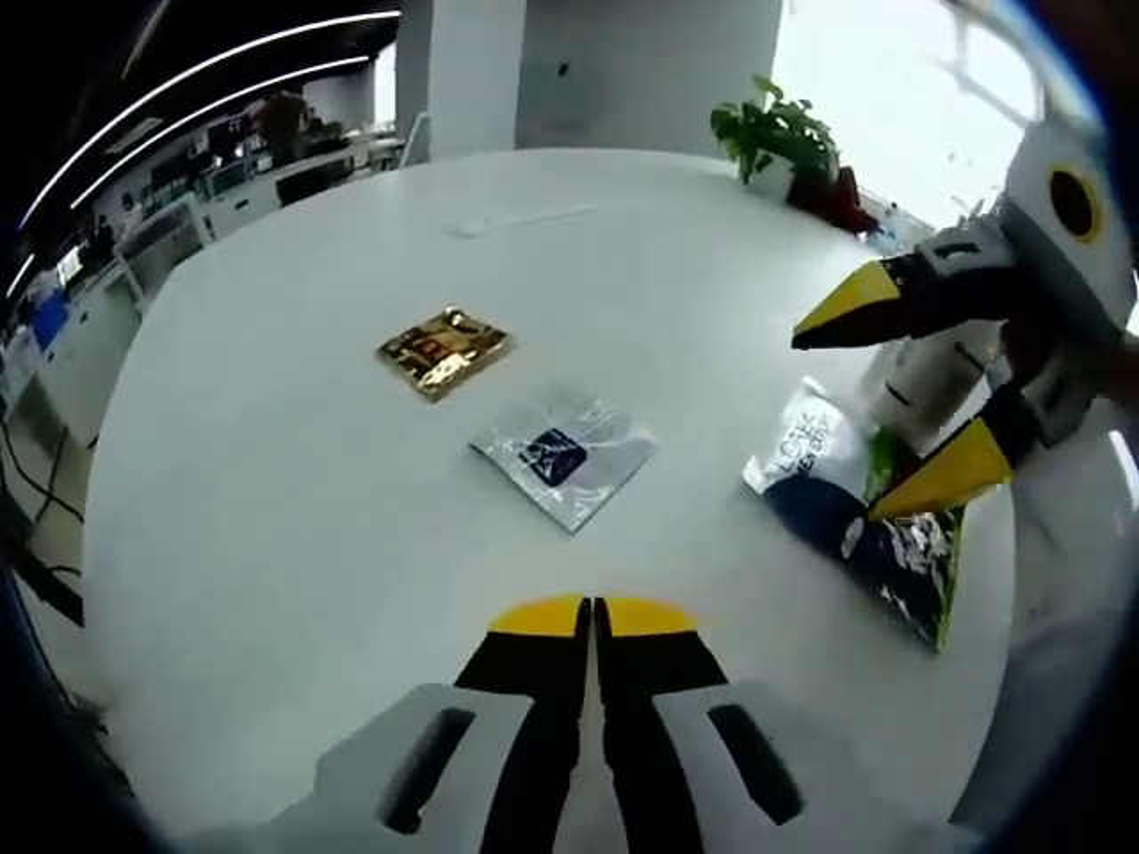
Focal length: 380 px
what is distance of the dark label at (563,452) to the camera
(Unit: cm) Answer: 16.5 centimetres
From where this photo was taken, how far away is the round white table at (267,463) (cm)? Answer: 14.3 centimetres
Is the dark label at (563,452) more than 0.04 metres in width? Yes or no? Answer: No
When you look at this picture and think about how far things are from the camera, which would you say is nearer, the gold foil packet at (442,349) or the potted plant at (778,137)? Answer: The gold foil packet
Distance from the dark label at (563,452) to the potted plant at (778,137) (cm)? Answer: 97.2 centimetres
